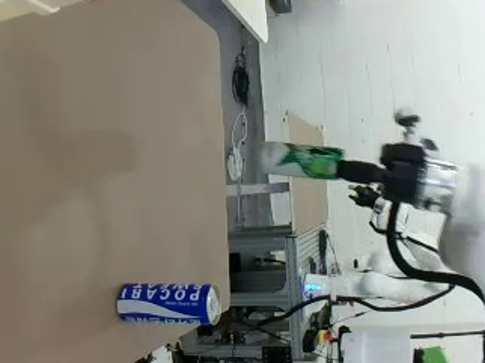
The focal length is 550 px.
Length of the blue can located at (190,303)?
~5.3 inches.
Grasp planning: width of the blue can located at (190,303)?
~2.0 inches.
